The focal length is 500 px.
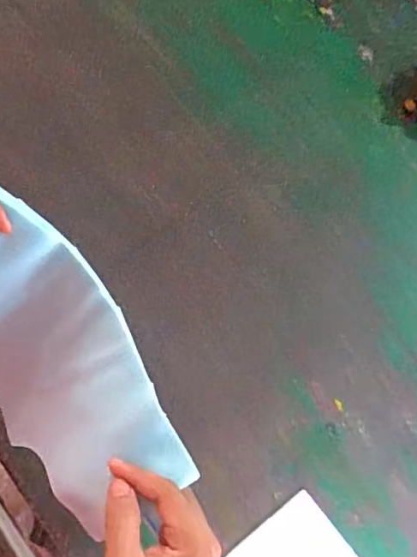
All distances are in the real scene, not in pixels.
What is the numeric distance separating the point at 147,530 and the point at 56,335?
0.593 feet

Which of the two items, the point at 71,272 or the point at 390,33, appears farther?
the point at 390,33

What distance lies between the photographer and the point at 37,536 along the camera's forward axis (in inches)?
21.14

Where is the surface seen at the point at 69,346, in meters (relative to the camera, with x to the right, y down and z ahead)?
(-0.132, 0.062, 0.451)

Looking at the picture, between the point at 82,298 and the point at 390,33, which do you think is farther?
the point at 390,33

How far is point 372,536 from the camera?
1.892 ft

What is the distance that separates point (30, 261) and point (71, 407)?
137 mm

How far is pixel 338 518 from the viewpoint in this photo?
572 mm

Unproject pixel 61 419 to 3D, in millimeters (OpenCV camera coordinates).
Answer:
(-135, 125, 441)

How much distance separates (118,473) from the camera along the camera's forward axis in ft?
1.238

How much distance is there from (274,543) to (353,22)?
610mm

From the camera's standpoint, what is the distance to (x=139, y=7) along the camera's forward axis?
649 millimetres

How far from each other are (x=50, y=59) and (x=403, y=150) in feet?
1.656

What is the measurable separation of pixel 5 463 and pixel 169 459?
257mm

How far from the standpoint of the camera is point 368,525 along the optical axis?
1.893 feet

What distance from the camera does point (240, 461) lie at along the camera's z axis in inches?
22.39

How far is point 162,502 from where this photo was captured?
36.6cm

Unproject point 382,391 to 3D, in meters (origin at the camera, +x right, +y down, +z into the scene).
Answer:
(0.185, 0.122, 0.600)

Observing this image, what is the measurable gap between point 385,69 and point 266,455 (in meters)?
0.480

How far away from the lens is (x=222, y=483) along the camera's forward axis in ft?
1.841

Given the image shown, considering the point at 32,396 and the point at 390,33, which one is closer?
the point at 32,396
